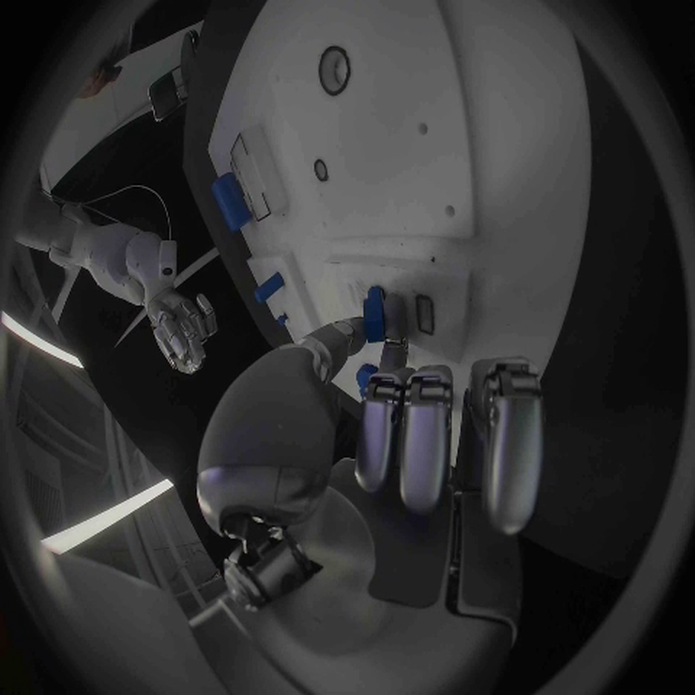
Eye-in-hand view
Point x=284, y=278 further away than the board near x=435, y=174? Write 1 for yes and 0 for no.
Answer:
1
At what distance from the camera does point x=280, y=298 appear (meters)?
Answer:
0.270
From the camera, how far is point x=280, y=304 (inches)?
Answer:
11.2
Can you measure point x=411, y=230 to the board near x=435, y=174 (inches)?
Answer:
1.1
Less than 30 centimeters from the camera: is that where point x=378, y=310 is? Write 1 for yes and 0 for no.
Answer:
1
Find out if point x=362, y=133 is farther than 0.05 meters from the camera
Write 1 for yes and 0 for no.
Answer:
1
